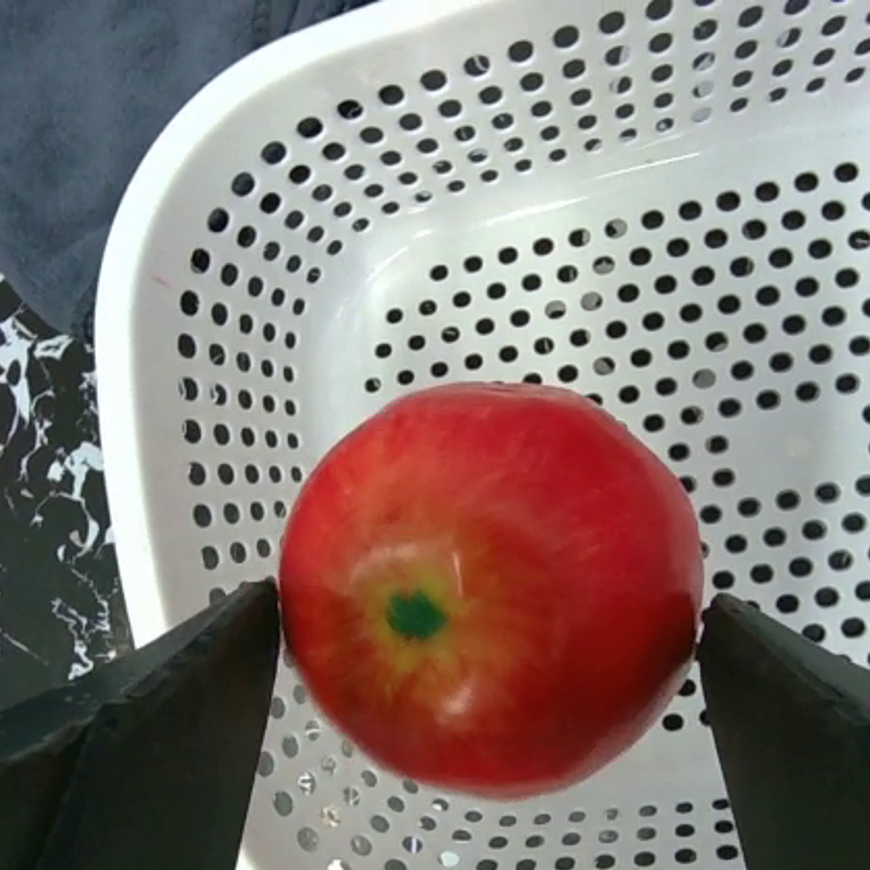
(1) Which lies nearer to the arm's fingertips, the red apple or the empty white basket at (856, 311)? Use a full sentence.
Solution: Relative to the fingertips, the closer of the red apple and the empty white basket is the red apple.
